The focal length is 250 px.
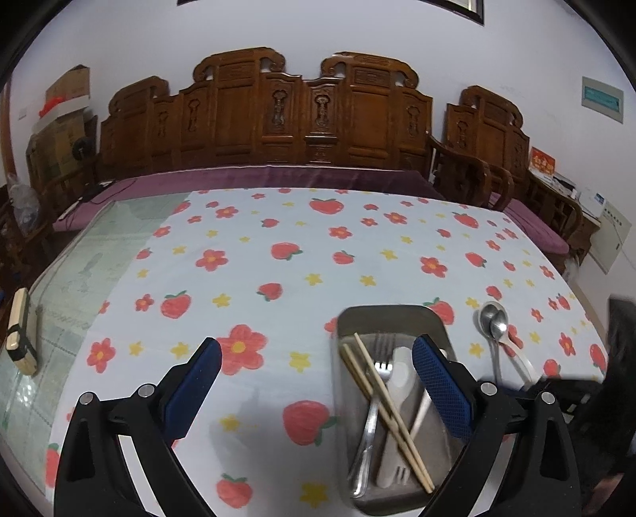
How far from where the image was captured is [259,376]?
0.802 ft

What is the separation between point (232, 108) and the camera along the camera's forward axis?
1.027m

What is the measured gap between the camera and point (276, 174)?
1.023 m

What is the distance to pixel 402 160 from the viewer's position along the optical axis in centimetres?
115.5

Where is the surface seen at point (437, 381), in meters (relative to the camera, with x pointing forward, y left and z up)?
(0.085, -0.050, -0.046)

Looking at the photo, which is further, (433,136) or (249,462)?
(433,136)

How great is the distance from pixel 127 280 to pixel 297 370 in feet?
1.108

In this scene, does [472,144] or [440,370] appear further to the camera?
[472,144]

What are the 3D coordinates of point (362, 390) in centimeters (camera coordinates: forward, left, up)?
(23.4, -4.7, -12.6)

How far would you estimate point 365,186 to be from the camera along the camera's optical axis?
0.959 metres

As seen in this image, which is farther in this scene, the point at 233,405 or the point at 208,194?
the point at 208,194

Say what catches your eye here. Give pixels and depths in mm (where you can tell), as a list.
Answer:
- metal fork (380, 358): 258 mm
- wooden handle (20, 334)
- metal tray (382, 314): 267 mm
- metal spoon (495, 322): 277 mm
- white plastic spoon (521, 358)
- white plastic fork (398, 402): 218 mm

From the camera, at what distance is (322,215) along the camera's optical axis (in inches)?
20.37

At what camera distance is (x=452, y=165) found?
878mm

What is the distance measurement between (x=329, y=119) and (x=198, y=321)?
3.818ft

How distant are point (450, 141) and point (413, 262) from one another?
116.1cm

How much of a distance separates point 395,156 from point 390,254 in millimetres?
965

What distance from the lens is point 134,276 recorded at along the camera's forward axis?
1.135ft
